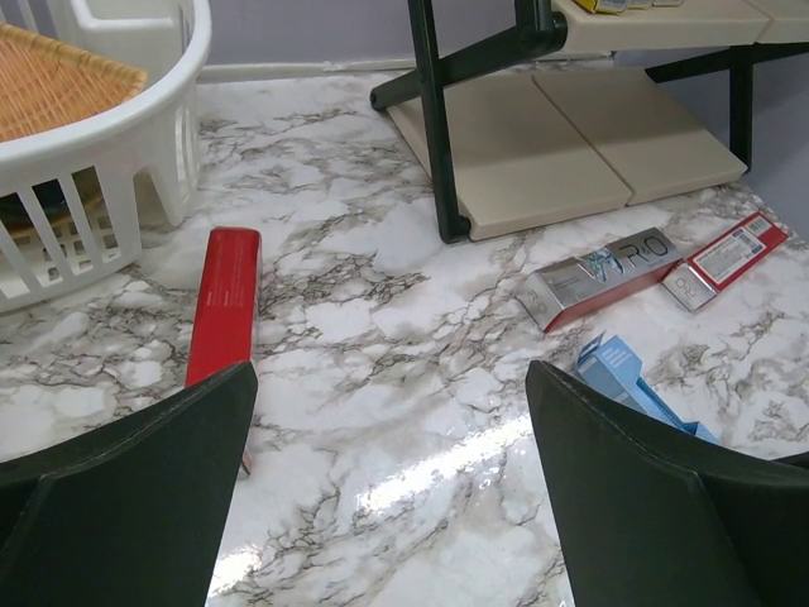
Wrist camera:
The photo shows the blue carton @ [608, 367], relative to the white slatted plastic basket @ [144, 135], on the right.
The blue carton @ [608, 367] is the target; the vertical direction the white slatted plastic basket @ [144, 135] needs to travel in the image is down.
